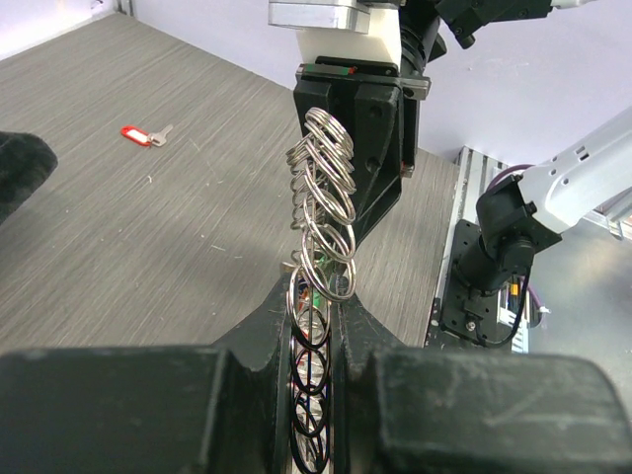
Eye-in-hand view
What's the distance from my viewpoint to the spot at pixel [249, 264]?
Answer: It's 18.0 in away.
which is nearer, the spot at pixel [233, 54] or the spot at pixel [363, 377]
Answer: The spot at pixel [363, 377] sits closer.
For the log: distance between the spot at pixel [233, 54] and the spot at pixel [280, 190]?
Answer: approx 14.4 in
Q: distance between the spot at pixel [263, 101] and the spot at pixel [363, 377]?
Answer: 26.9 in
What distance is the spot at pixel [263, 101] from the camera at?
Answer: It's about 26.4 in away.
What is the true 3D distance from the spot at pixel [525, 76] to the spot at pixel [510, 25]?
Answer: Around 3.4 in.
